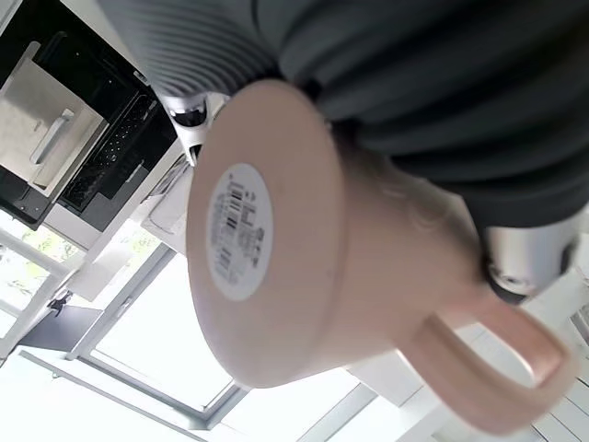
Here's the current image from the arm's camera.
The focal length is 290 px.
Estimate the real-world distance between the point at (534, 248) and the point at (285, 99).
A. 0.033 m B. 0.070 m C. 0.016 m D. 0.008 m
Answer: B
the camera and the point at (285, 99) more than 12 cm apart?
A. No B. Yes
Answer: A
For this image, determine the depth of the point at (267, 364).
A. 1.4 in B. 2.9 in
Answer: B
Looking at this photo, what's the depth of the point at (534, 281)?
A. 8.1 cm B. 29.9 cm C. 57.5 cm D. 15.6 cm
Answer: A
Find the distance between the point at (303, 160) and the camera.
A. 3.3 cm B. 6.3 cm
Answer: B
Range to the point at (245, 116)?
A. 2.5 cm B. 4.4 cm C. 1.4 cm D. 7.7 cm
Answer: D
